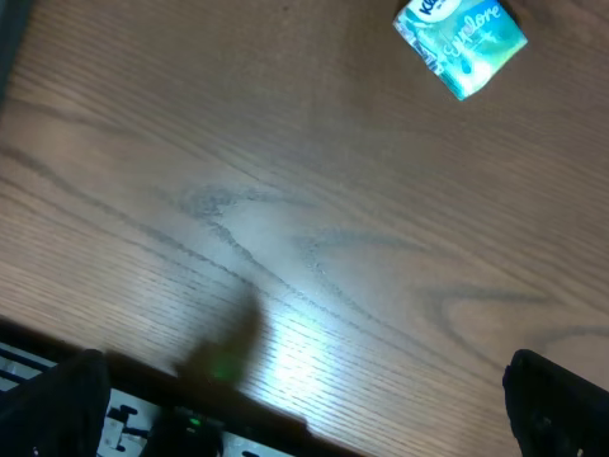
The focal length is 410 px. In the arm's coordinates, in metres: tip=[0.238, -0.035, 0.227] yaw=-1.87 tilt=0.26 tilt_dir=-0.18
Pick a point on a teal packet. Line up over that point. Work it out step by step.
Teal packet: at (464, 36)
Where the gripper would land: (310, 211)
Error right in the picture ≈ 0.101 m
Error up in the picture ≈ 0.124 m
Picture right, in the arm's axes = (cos(yaw), sin(yaw)) = (cos(-1.87), sin(-1.87)) = (-0.295, -0.956)
Picture up, in the arm's axes = (-sin(yaw), cos(yaw)) = (0.956, -0.295)
Move = error right · picture right + error up · picture up = 0.101 · (-0.295, -0.956) + 0.124 · (0.956, -0.295) = (0.089, -0.133) m
New position = tip + move = (0.238, -0.035) + (0.089, -0.133) = (0.327, -0.168) m
Distance to move = √(0.089² + (-0.133)²) = 0.160 m
Lined up before the move (within 0.02 m)? 0.160 ≥ 0.02, so no
